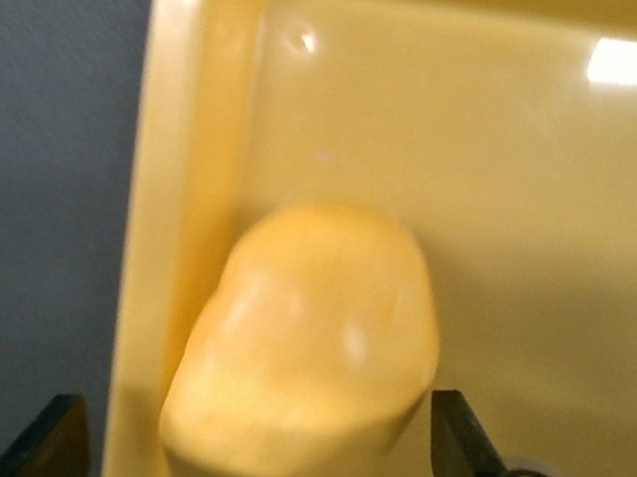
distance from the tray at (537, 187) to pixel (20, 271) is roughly 17.1cm
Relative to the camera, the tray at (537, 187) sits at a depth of 18.5cm.
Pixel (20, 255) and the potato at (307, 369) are 11.3cm apart.
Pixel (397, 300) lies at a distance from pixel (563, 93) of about 8.8cm.
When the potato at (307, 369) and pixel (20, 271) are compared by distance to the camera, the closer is the potato at (307, 369).
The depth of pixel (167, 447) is 15.0cm.
